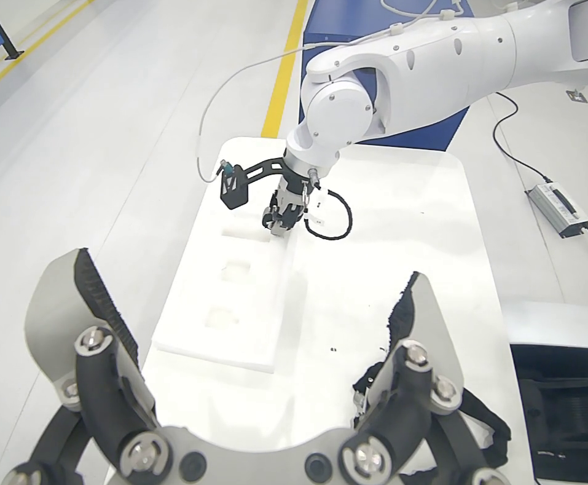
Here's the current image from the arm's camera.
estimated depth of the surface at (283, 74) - 7.1 feet
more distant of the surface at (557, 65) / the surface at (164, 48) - the surface at (164, 48)
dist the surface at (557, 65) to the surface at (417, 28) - 0.5 feet
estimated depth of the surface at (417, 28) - 1.1 feet
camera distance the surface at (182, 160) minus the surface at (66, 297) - 5.1 feet
